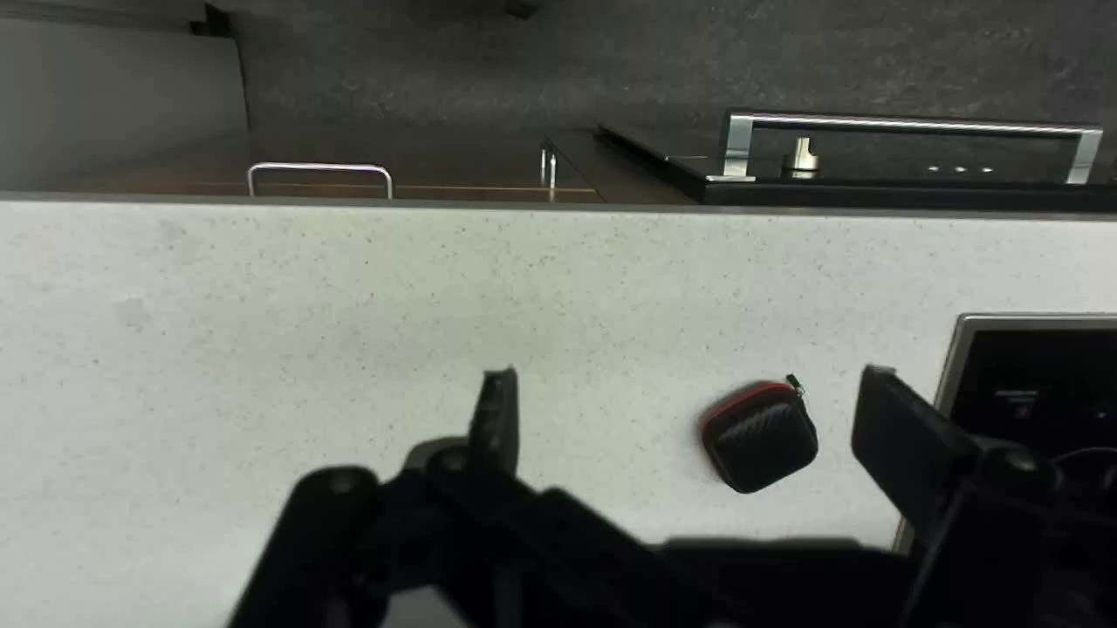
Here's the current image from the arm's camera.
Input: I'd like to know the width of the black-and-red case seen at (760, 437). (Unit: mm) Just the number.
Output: 76
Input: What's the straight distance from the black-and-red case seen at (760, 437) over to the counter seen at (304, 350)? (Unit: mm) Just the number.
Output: 314
